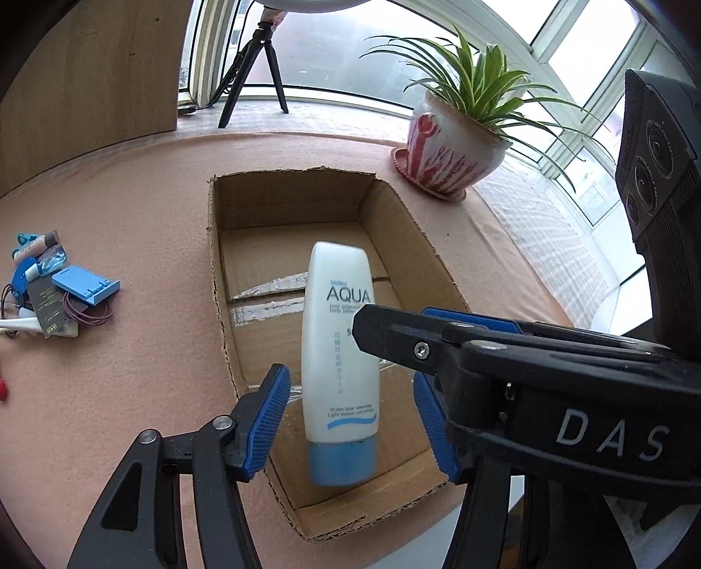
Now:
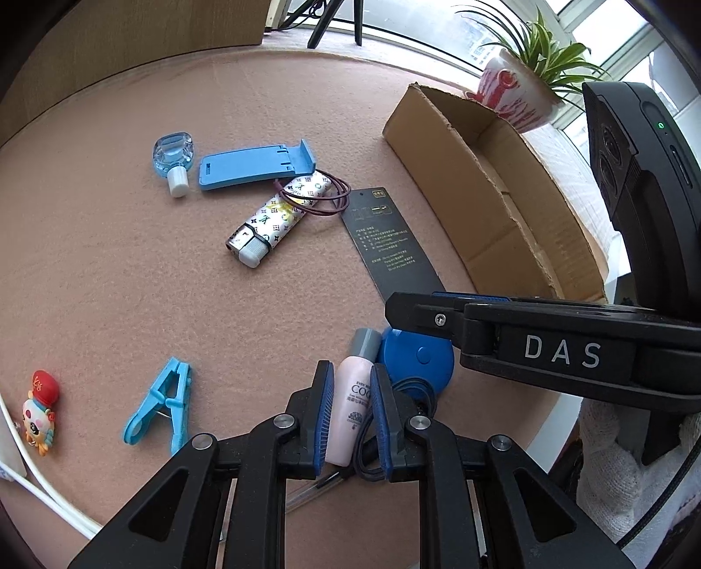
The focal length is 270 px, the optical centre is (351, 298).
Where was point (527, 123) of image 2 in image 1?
[461, 176]
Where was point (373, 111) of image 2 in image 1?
hidden
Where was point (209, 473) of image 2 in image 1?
on the gripper
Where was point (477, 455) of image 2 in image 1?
on the gripper
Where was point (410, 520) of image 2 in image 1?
out of view
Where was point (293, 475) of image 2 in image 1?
on the gripper
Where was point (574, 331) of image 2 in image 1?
on the gripper
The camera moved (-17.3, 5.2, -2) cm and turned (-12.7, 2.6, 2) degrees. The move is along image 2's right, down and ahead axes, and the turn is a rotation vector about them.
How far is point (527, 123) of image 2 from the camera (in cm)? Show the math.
Match in image 1: (461, 176)
Lens distortion: too large to triangulate
Estimated depth ~ 32.5 cm
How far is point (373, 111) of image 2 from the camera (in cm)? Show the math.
Match in image 1: hidden, so can't triangulate
Estimated depth ~ 24.0 cm
